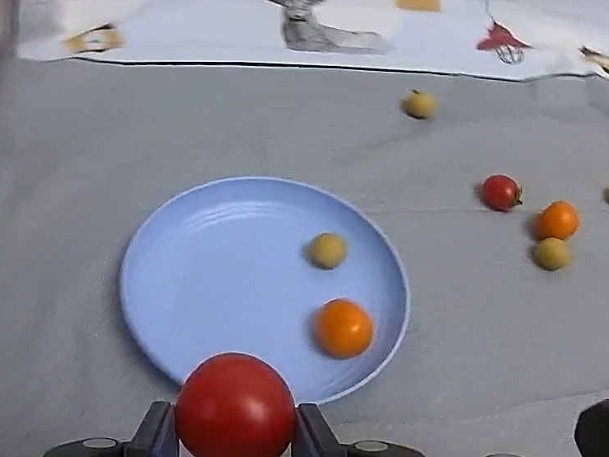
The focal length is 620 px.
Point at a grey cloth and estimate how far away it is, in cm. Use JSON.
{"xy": [1, 185], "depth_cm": 48.1}
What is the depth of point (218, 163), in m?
0.52
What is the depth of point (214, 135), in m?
0.54
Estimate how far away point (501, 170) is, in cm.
52.9
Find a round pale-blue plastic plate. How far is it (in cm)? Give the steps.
Pixel: (216, 274)
Endpoints: (122, 263), (409, 310)
Size in the image = √((409 − 122)² + (310 − 263)²) = 291 px
Physical size ≈ 19.7 cm
Distance = focal length × physical size ÷ size in the image = 620 × 19.7 ÷ 291 = 42.0 cm
